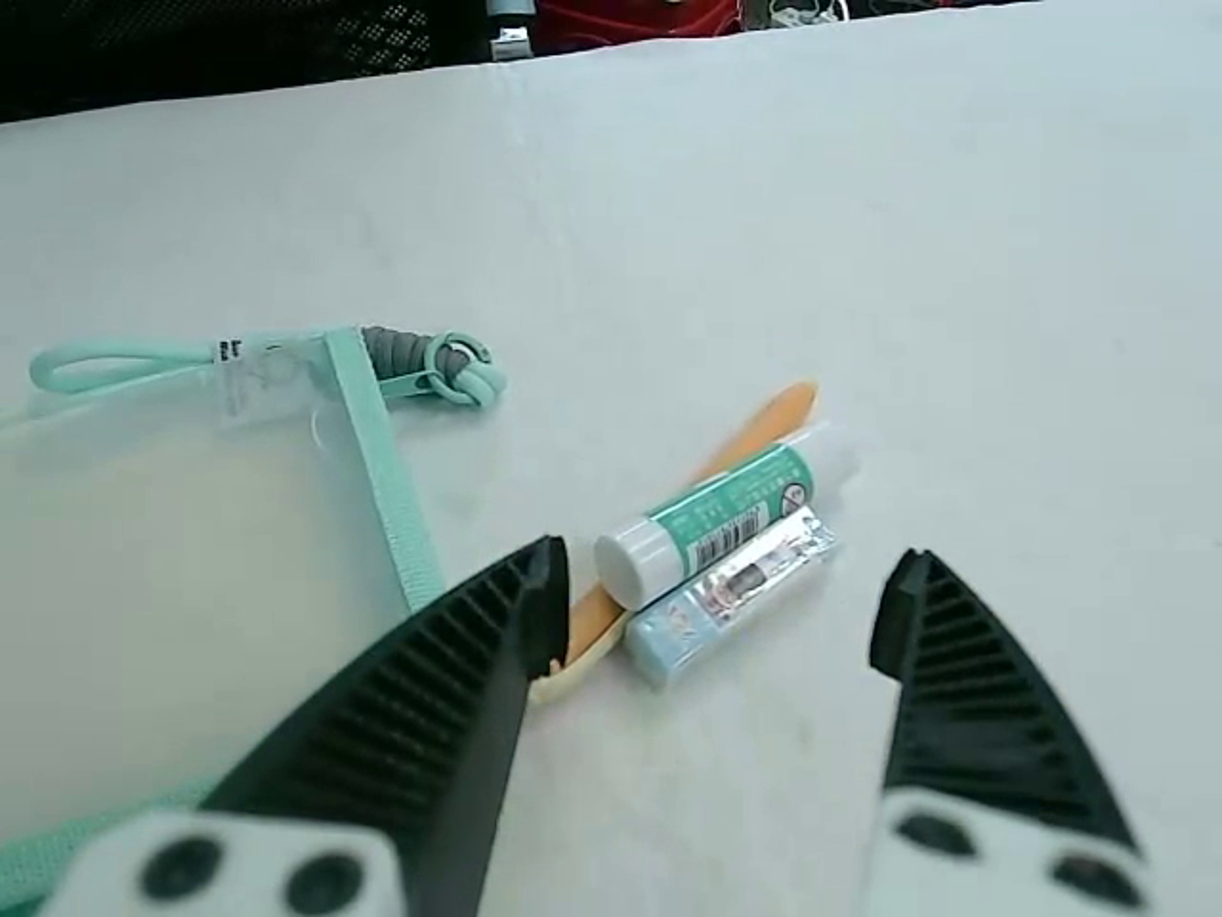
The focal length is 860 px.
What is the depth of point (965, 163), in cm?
35.8
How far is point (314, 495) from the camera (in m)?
0.244
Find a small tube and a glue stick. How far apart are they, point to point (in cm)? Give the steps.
Small tube: pixel (684, 625), depth ≈ 20.5 cm
Glue stick: pixel (659, 549), depth ≈ 20.4 cm
Difference in the image plane ≈ 1.9 cm
Depth difference = 20.5 - 20.4 = 0.1 cm
Total distance = sqrt(difference in the image plane^2 + depth difference^2) = sqrt(1.9^2 + 0.1^2) = 1.9 cm
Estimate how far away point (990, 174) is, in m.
0.354
